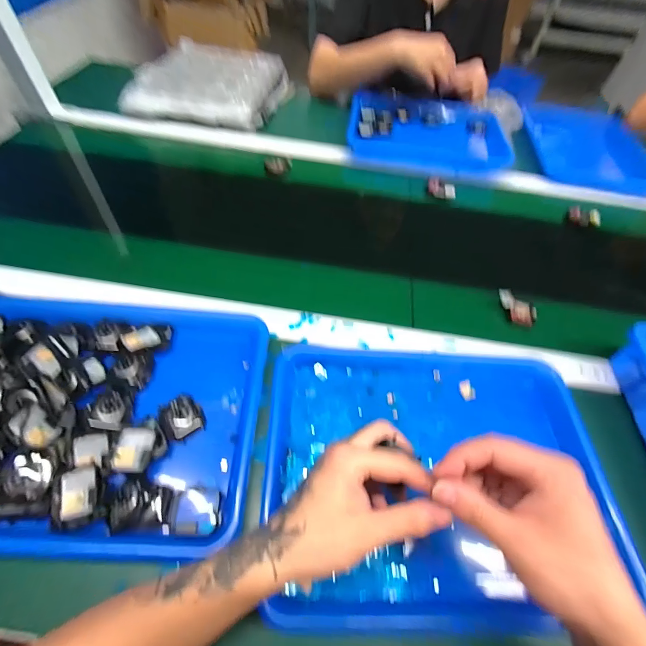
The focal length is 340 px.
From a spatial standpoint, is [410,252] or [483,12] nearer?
[483,12]

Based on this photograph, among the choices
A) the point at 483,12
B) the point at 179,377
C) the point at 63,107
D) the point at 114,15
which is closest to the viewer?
the point at 179,377

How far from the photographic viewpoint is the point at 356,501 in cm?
22.9

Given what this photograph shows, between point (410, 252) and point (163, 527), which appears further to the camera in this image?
point (410, 252)

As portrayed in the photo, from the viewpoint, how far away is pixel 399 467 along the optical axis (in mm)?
245

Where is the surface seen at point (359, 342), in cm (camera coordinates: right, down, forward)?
(4.6, 2.5, 43.5)

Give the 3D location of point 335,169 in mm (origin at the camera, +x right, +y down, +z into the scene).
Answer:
(25, -302, 678)

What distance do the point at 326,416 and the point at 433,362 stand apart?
5.88 inches

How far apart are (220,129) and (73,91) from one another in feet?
1.066

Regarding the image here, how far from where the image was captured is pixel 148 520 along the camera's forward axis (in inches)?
11.78

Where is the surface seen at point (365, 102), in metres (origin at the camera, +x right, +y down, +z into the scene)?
(0.098, -0.502, 0.783)

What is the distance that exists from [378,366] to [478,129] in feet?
2.137

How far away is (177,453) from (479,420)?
32.9cm

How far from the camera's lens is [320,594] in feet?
0.932

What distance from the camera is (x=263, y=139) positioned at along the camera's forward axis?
706mm

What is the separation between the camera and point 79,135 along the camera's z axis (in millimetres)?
739

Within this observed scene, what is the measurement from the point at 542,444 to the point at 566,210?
1.541 feet

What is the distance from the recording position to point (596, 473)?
13.42 inches

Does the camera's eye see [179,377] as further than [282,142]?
No

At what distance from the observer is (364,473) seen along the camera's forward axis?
23.8 centimetres

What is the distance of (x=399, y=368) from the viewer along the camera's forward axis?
1.343ft

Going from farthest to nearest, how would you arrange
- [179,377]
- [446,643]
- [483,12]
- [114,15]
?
[114,15], [483,12], [179,377], [446,643]

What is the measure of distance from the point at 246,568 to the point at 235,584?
0.034 feet
